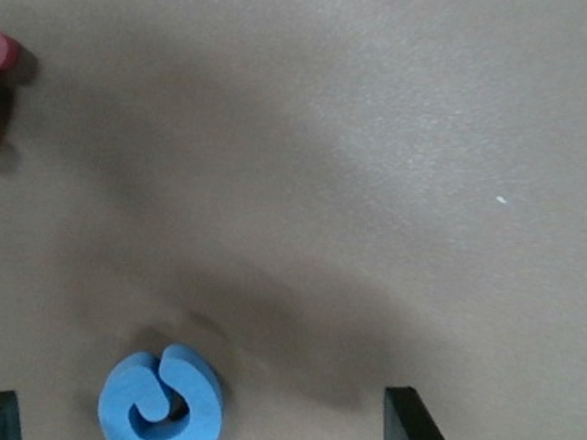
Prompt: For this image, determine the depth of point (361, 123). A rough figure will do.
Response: Close to 153 mm.

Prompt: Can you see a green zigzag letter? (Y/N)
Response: N

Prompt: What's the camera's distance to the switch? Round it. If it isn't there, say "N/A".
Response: N/A

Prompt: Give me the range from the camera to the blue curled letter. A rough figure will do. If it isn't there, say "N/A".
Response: 154 mm, roughly.

